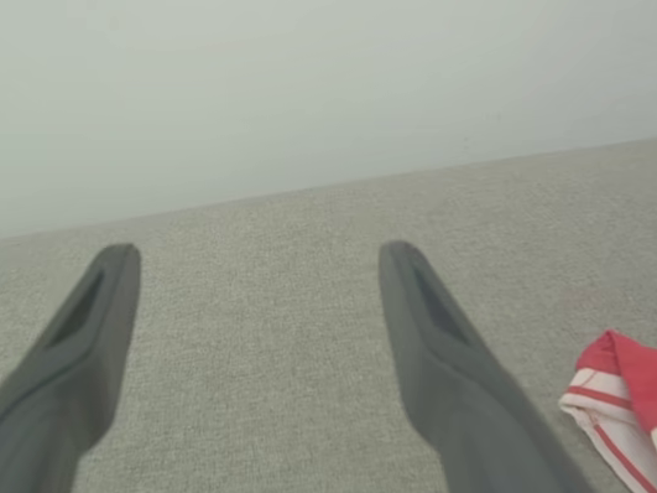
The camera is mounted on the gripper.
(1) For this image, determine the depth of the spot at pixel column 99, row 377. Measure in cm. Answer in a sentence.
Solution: From where the picture was taken, the spot at pixel column 99, row 377 is about 8.1 cm away.
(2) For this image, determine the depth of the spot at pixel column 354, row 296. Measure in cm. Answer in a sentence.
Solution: From where the picture was taken, the spot at pixel column 354, row 296 is about 35.1 cm away.
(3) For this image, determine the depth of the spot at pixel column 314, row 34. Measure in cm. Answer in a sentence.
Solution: From where the picture was taken, the spot at pixel column 314, row 34 is about 63.3 cm away.
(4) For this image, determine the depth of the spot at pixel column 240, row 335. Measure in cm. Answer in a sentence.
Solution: From where the picture was taken, the spot at pixel column 240, row 335 is about 33.2 cm away.
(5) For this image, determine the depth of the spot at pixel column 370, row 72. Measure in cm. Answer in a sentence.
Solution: From where the picture was taken, the spot at pixel column 370, row 72 is about 66.0 cm away.
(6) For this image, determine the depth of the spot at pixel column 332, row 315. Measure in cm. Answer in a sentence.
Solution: From where the picture was taken, the spot at pixel column 332, row 315 is about 33.9 cm away.
